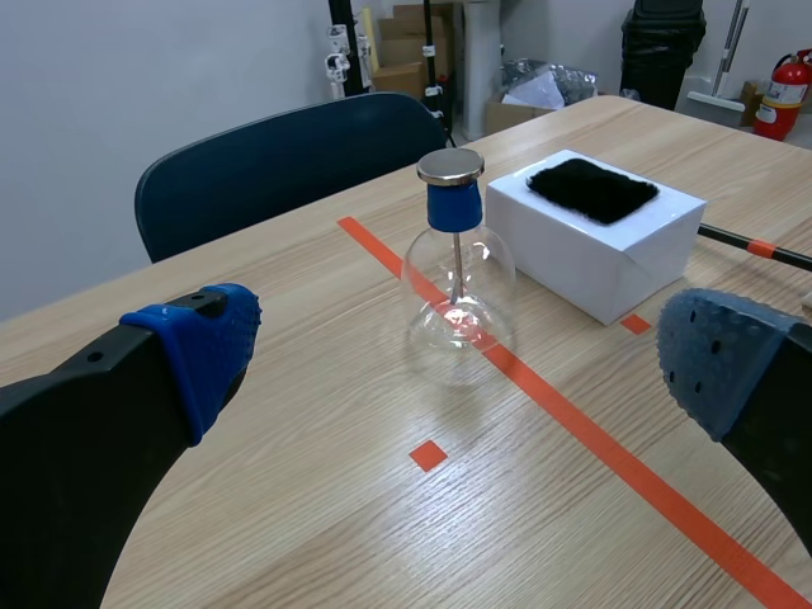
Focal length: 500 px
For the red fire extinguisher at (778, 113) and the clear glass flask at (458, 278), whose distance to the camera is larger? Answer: The red fire extinguisher.
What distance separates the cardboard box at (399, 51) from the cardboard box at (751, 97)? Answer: 162.5 centimetres.
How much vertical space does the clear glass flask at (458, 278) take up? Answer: 15.5 centimetres.
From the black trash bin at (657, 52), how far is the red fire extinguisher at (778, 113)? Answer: 56.8 centimetres.
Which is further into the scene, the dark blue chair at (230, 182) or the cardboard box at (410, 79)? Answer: The cardboard box.
